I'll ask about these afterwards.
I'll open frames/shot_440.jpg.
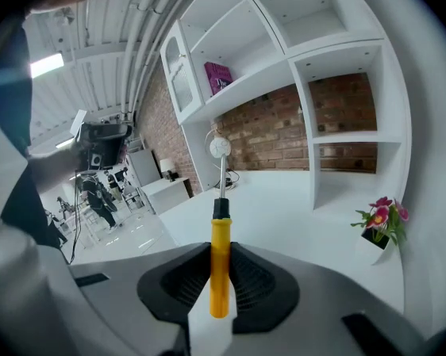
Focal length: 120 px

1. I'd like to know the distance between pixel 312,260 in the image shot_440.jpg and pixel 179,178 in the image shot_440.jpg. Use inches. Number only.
79.0
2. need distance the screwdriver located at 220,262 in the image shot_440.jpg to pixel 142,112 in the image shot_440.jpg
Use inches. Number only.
135.5
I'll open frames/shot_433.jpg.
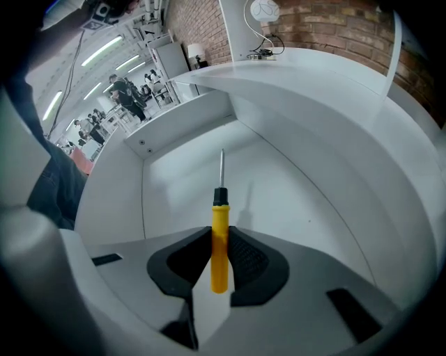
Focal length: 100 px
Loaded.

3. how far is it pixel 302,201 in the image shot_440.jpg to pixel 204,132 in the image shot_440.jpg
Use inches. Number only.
30.7
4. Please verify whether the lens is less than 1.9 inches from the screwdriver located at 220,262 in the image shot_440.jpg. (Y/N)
N.
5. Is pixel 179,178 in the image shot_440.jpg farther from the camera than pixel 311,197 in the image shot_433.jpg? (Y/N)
Y.
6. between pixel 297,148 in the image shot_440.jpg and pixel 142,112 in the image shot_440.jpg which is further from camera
pixel 142,112 in the image shot_440.jpg
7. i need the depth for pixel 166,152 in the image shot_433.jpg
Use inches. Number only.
10.0
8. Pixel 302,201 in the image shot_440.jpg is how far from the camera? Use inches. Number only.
17.9
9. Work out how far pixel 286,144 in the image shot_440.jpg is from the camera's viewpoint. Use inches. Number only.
25.3
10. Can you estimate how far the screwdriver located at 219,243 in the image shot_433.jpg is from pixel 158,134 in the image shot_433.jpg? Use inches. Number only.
11.1
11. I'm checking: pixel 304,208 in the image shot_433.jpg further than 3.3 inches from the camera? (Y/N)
Y.
